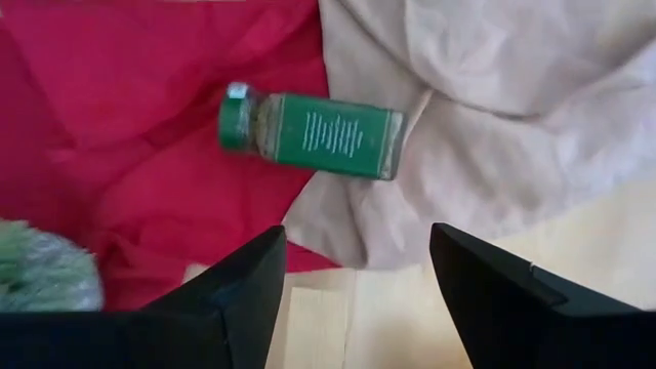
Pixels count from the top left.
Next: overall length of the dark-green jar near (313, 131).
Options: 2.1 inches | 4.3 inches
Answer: 4.3 inches
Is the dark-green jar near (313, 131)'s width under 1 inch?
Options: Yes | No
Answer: No
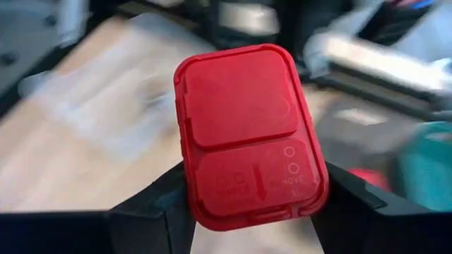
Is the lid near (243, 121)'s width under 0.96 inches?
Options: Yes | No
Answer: No
